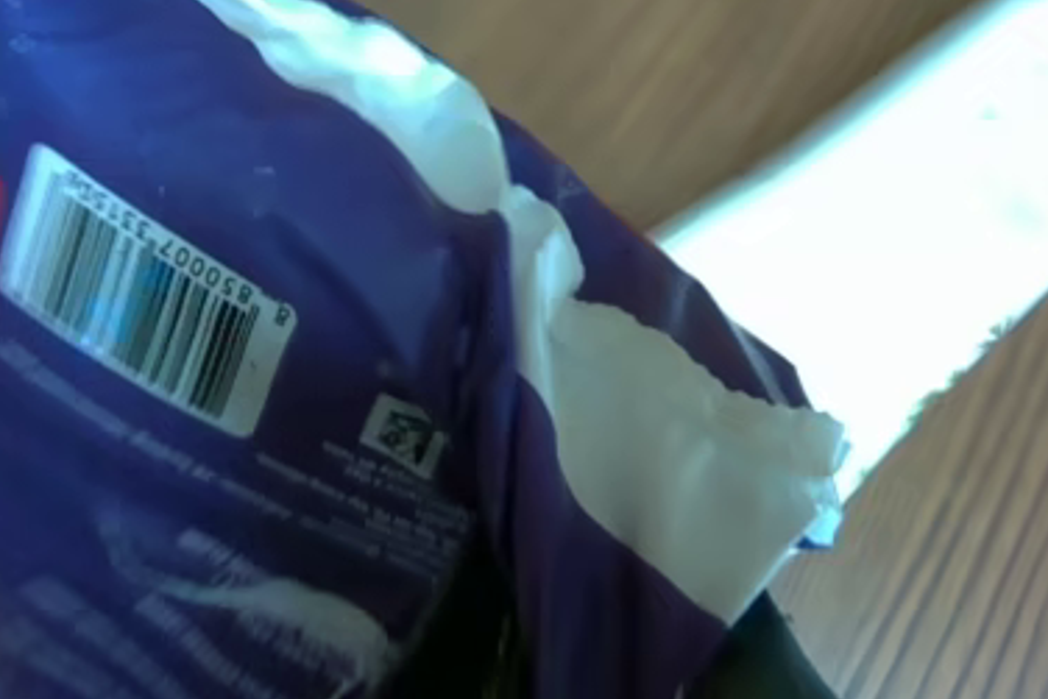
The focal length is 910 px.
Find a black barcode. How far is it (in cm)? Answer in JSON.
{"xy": [137, 313], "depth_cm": 15.5}
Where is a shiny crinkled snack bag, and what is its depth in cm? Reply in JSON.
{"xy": [316, 357], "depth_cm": 15.1}
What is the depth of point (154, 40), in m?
0.162
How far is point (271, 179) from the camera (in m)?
0.155
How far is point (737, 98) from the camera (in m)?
0.222
